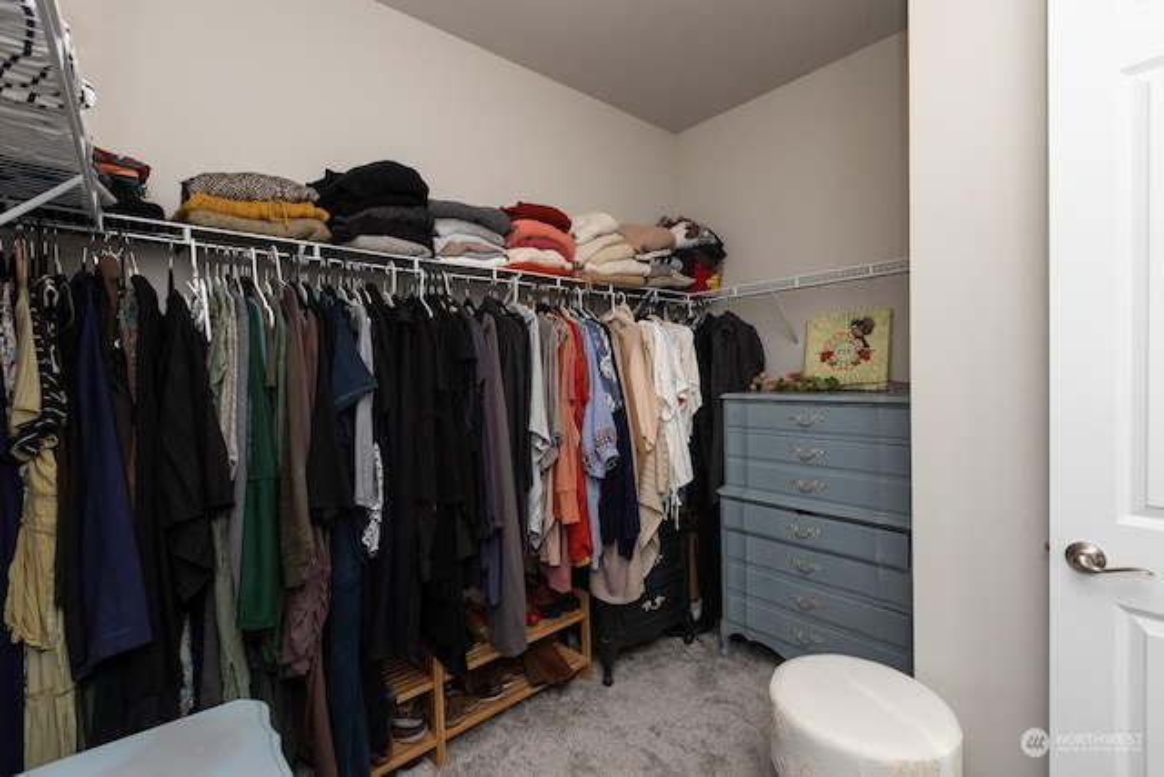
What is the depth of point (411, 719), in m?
1.812
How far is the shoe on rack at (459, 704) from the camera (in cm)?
196.1
